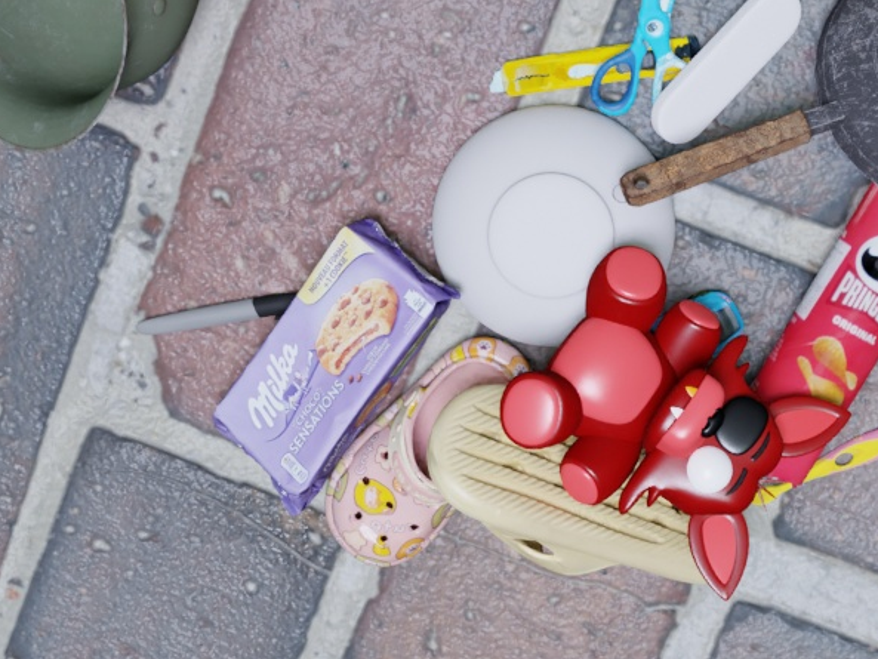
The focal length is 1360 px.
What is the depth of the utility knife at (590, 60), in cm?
97.5
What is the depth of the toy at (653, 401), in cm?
90.3
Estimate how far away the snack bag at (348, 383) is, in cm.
97.8
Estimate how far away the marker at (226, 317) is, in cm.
100.6
